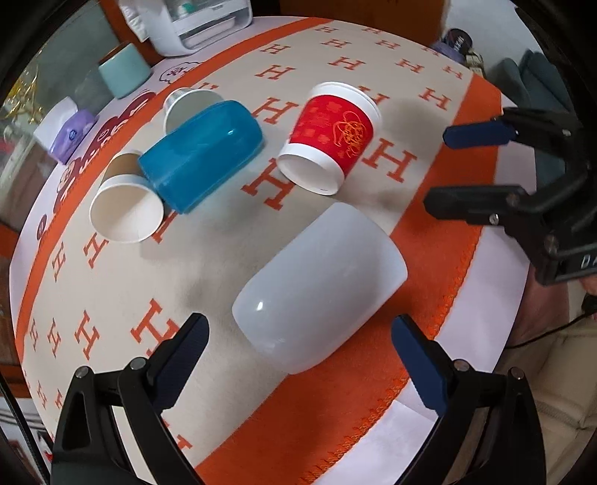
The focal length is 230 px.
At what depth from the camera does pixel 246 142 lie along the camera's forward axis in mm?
181

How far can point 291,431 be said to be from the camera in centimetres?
13.2

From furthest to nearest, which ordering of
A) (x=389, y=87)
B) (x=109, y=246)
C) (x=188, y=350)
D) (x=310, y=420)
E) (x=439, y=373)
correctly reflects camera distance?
(x=389, y=87) > (x=109, y=246) > (x=310, y=420) > (x=188, y=350) > (x=439, y=373)

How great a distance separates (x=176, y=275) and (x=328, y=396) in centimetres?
15.4

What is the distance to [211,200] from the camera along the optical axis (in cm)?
19.7

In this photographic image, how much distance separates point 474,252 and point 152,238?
302 millimetres

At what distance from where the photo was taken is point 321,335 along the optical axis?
0.11m

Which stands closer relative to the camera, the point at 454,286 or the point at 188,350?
the point at 188,350

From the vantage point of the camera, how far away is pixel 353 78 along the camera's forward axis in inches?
9.69

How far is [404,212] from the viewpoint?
0.18 meters

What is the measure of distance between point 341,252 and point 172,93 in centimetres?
27.0

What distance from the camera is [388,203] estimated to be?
0.593ft

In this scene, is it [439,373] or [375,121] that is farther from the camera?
[375,121]

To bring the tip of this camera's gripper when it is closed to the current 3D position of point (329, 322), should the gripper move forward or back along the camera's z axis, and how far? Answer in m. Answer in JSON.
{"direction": "back", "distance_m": 0.025}

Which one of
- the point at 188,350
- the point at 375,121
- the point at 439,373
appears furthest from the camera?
the point at 375,121

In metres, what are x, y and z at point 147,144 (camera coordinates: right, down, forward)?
(-0.207, -0.150, 0.240)

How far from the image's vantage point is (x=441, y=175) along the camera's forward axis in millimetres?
186

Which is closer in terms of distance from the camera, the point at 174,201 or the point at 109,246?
the point at 174,201

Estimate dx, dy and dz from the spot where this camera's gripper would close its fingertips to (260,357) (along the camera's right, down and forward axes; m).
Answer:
(-0.026, 0.041, 0.022)

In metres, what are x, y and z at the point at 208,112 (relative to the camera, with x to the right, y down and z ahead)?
(-0.077, -0.121, 0.160)

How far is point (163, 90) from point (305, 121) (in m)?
0.36

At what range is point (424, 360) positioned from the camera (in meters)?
0.07

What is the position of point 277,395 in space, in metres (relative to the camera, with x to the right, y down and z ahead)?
(-0.015, 0.102, 0.142)

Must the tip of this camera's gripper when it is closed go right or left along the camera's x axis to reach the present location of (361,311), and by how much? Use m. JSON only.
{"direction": "right", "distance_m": 0.033}

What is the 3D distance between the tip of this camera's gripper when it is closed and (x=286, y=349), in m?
0.03

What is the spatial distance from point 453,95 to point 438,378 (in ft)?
1.27

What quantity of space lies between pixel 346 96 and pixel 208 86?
26.2cm
